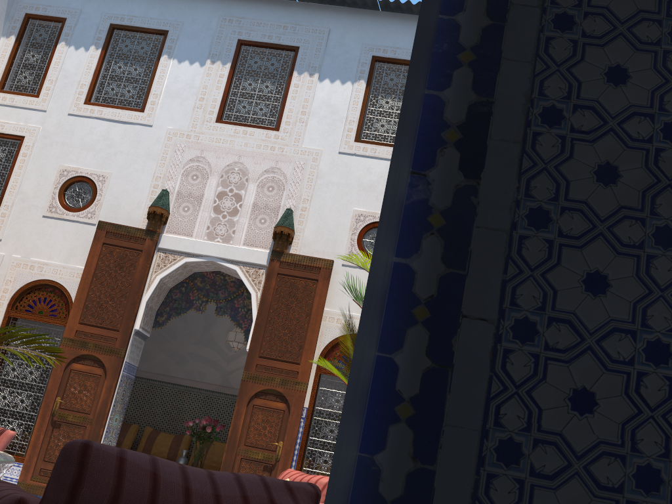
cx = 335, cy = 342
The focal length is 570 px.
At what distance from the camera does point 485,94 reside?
0.30 m

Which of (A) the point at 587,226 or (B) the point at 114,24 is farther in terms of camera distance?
(B) the point at 114,24

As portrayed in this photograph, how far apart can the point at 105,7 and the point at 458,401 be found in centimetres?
722

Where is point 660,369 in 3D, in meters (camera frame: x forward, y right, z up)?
(0.26, 0.15, -0.01)

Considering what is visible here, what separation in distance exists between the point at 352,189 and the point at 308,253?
75cm

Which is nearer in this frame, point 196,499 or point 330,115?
point 196,499

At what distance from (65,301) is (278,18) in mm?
3553

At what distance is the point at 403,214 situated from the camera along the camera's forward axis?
29 centimetres

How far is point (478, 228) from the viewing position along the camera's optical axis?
0.93 feet

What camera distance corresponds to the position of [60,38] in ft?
19.6

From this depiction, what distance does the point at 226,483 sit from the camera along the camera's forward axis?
1105 mm

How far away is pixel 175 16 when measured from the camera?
5963mm

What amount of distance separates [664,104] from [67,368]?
212 inches

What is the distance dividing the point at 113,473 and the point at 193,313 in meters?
6.88

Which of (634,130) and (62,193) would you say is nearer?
(634,130)

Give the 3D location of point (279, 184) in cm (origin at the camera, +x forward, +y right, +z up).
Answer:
(543, -53, 149)

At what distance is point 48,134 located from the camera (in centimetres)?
573

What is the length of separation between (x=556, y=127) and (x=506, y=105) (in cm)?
3

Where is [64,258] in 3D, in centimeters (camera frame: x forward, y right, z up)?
(540, -255, 79)

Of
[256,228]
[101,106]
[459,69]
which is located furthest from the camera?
[101,106]

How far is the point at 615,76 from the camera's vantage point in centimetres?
30

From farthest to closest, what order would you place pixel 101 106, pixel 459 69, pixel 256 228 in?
pixel 101 106
pixel 256 228
pixel 459 69

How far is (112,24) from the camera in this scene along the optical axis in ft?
19.7
